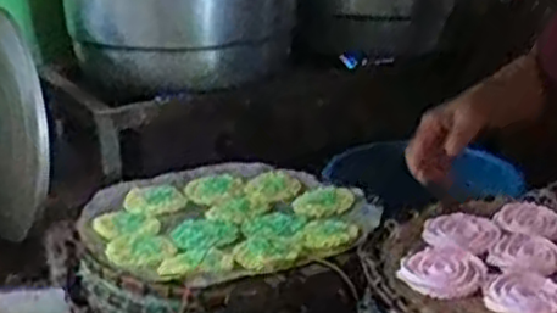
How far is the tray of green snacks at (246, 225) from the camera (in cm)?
110.8
